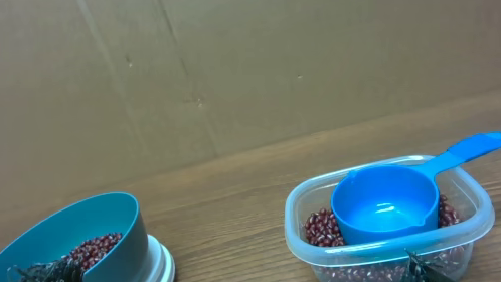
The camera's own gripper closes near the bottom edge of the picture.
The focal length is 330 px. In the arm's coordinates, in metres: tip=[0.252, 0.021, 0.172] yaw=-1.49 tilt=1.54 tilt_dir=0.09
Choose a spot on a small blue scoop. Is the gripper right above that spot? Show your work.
Small blue scoop: pixel (385, 194)
Spot straight below the gripper: below the picture
Offset right in the picture ≈ 0.101 m
Offset up in the picture ≈ 0.202 m
Picture right, in the arm's axes = (cos(yaw), sin(yaw)) = (cos(-1.49), sin(-1.49)) = (0.081, -0.997)
Picture up, in the arm's axes = (-sin(yaw), cos(yaw)) = (0.997, 0.081)
Move = offset right × picture right + offset up × picture up = 0.101 × (0.081, -0.997) + 0.202 × (0.997, 0.081) = (0.210, -0.084) m
Target = tip + move = (0.252, 0.021) + (0.210, -0.084) = (0.462, -0.063) m
Distance to move = √(0.210² + (-0.084)²) = 0.226 m
Lined up (within 0.02 m)? 0.226 ≥ 0.02, so no
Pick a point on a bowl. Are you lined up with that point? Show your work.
Bowl: pixel (107, 214)
Spot straight below the gripper: below the picture
Offset right in the picture ≈ -0.213 m
Offset up in the picture ≈ 0.257 m
Picture right, in the arm's axes = (cos(yaw), sin(yaw)) = (cos(-1.49), sin(-1.49)) = (0.081, -0.997)
Picture up, in the arm's axes = (-sin(yaw), cos(yaw)) = (0.997, 0.081)
Move = offset right × picture right + offset up × picture up = -0.213 × (0.081, -0.997) + 0.257 × (0.997, 0.081) = (0.239, 0.233) m
Target = tip + move = (0.252, 0.021) + (0.239, 0.233) = (0.491, 0.254) m
Distance to move = √(0.239² + 0.233²) = 0.334 m
Lined up (within 0.02 m)? 0.334 ≥ 0.02, so no
